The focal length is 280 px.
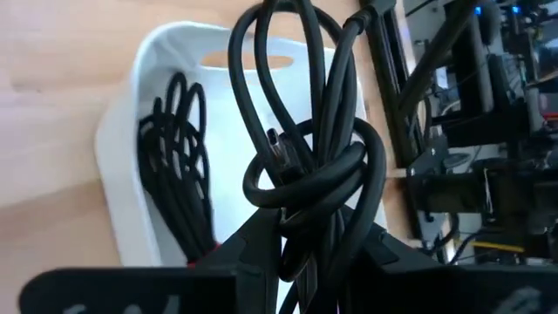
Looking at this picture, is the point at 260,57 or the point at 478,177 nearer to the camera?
the point at 260,57

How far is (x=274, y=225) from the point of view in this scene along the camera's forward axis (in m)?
0.081

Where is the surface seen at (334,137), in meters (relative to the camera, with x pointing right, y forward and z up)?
(0.017, 0.086, 0.006)

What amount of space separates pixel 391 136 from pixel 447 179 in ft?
0.315

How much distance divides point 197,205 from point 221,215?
0.045 m

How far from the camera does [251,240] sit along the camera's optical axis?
70 mm

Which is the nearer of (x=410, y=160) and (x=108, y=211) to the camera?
(x=108, y=211)

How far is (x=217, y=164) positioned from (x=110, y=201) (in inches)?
2.86

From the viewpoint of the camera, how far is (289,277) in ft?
0.284

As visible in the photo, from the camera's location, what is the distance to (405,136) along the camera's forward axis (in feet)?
1.349

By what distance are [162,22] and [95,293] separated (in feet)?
0.626

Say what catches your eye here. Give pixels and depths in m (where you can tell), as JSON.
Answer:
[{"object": "coil", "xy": [305, 209], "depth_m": 0.079}, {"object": "black coiled cable", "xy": [309, 166]}]

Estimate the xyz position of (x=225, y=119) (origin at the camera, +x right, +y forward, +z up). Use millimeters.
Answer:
(-39, 207, 29)

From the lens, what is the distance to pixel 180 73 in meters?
0.167

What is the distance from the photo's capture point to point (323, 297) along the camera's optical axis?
0.232 ft

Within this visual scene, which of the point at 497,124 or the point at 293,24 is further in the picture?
the point at 497,124

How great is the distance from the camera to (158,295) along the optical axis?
3.6 centimetres

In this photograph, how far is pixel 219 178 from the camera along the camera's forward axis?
0.650ft
